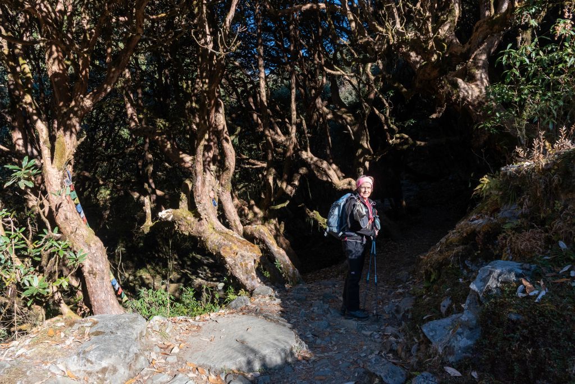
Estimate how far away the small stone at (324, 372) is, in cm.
430.9
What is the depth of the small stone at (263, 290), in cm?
707.0
